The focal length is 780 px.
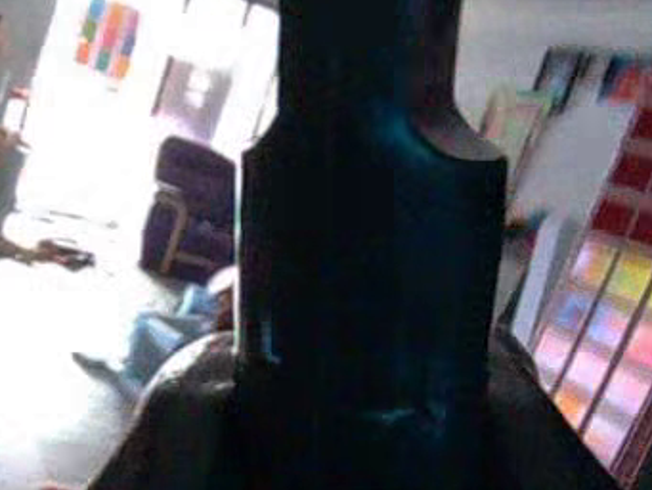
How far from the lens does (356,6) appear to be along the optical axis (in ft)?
0.21

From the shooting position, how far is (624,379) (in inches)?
29.26

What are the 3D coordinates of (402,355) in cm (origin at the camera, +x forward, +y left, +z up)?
(6.3, -0.6, -0.9)

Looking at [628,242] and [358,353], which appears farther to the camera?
[628,242]

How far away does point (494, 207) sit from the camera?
0.06 metres

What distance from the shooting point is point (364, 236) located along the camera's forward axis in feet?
0.20

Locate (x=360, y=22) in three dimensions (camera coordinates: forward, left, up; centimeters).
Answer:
(6.4, -0.3, 1.7)

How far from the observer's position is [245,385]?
0.226ft

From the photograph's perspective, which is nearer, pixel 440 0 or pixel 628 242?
pixel 440 0

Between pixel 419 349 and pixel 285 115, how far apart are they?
0.072ft

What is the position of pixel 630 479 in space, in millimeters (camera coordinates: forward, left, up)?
(722, -282, -218)

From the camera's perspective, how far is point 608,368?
760 mm

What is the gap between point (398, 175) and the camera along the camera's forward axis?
0.201ft

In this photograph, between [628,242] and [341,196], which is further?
[628,242]

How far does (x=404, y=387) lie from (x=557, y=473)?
1.5 cm

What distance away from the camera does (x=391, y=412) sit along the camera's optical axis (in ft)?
0.21

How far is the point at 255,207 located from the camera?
6.6 cm

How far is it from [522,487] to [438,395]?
0.01 metres

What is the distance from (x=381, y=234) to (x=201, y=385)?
2.4 cm

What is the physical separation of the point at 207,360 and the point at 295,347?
1.6 cm
